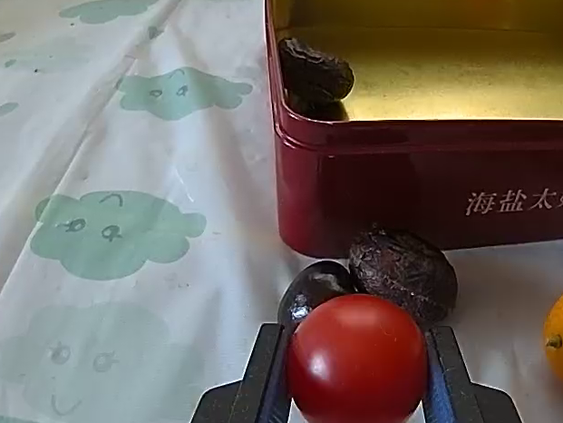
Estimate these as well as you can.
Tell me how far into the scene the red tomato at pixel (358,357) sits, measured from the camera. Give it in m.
About 0.103 m from the camera.

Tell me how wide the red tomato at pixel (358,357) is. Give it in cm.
Around 2.8 cm across.

